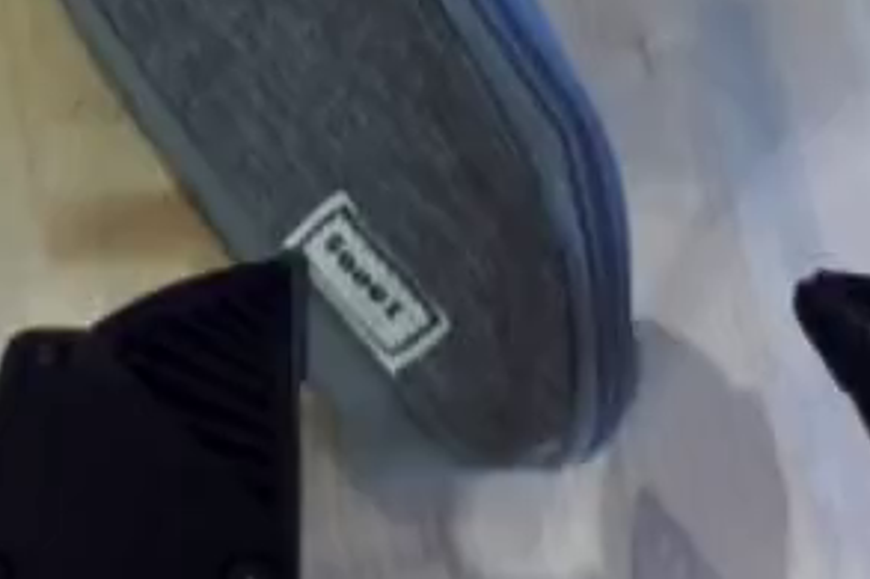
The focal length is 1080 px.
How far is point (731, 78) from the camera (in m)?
0.30
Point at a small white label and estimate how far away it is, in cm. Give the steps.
Location: (372, 292)
Opposite edges: (310, 213), (424, 355)
Size in the image = √((424 - 310)² + (355 - 213)²) = 182 px
Real size ≈ 3.9 cm
Distance from the camera = focal length × real size / size in the image = 1080 × 3.9 / 182 = 23.1 cm
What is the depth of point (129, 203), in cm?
27.2
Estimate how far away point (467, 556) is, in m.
0.26
